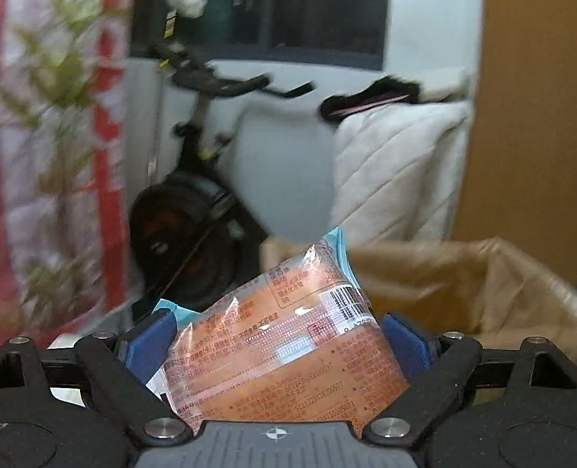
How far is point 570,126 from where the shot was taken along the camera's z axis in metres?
0.531

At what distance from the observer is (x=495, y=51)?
549mm

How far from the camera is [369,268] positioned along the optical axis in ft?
1.370

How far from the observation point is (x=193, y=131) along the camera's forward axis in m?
1.179

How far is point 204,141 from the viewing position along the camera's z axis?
1211mm

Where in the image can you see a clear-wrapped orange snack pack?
(285, 349)

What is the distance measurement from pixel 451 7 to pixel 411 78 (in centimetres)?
40.7

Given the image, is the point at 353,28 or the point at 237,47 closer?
the point at 353,28

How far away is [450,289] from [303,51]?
1218 mm

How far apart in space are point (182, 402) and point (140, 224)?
1341mm

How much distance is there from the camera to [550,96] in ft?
1.739

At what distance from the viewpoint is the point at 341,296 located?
12.7 centimetres

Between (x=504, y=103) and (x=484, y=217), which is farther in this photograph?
(x=484, y=217)

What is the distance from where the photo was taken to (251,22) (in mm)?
1428

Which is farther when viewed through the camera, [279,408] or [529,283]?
[529,283]

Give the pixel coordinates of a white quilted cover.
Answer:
(398,170)

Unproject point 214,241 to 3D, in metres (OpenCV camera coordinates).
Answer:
(-0.245, 0.027, 1.251)

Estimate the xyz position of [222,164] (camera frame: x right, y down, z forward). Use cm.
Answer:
(-25.8, -27.5, 147.8)

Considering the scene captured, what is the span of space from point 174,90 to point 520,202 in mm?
1363
